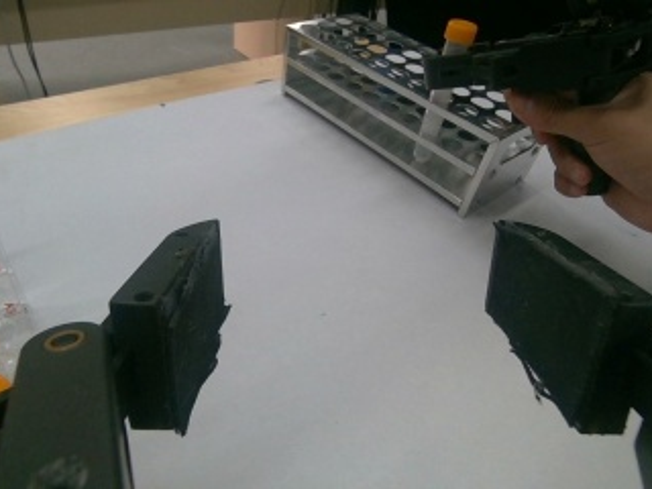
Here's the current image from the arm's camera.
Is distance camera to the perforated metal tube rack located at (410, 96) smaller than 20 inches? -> yep
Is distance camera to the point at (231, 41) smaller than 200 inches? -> yep
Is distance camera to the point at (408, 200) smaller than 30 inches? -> yep
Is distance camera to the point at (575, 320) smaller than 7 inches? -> yep
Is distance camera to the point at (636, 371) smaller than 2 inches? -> nope
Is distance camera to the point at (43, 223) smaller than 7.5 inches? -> nope
